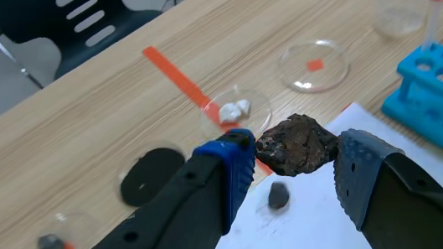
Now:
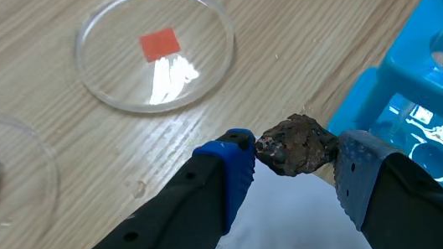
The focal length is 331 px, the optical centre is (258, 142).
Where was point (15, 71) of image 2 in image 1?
[255, 72]
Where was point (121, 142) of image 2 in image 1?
[295, 101]
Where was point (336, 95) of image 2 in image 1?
[394, 91]
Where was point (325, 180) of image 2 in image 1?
[381, 123]
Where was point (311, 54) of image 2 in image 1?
[385, 73]
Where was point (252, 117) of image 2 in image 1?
[352, 96]
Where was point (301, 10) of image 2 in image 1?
[384, 53]
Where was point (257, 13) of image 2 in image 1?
[362, 54]
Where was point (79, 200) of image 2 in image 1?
[278, 119]
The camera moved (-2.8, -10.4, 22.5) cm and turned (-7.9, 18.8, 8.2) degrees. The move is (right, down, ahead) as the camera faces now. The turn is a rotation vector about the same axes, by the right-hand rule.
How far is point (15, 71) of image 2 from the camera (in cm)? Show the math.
Same point in image 1: (255, 72)
Lens distortion: small
Corrected for the turn = (255, 72) rotated by (7.9, -18.8, -8.2) degrees = (125, 25)
Parallax in x = 125 − 15 = 110 px
Pixels from centre = 125 − 258 = -133 px
Depth = (focal length × move right − pixels from centre × move ahead) ÷ parallax = (331 × (-2.8) − (-133) × 22.5) ÷ 110 = (-926.8 − (-2992.5)) ÷ 110 = 2065.7 ÷ 110 = 18.8 cm
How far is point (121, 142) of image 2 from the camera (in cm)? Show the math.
Same point in image 1: (295, 101)
Lens distortion: small
Corrected for the turn = (295, 101) rotated by (7.9, -18.8, -8.2) degrees = (175, 55)
Parallax in y = 55 − 142 = -87 px
Pixels from centre = 55 − 142 = -87 px
Depth = (focal length × move down − pixels from centre × move ahead) ÷ parallax = (331 × (-10.4) − (-87) × 22.5) ÷ (-87) = (-3442.4 − (-1957.5)) ÷ (-87) = -1484.9 ÷ (-87) = 17.1 cm
